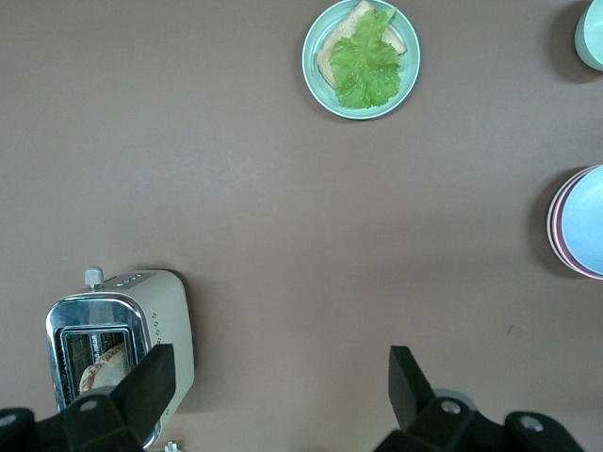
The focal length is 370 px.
Input: The point at [350, 99] — depth? Use a full sentence.
Output: The estimated depth of the point at [350, 99] from the camera is 0.624 m.
Input: I'd like the distance from the camera to the point at [553, 368]. Use a full sentence.
Output: From the viewpoint of this photo, the point at [553, 368] is 0.692 m away.
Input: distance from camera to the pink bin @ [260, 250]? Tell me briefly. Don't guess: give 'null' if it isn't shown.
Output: null
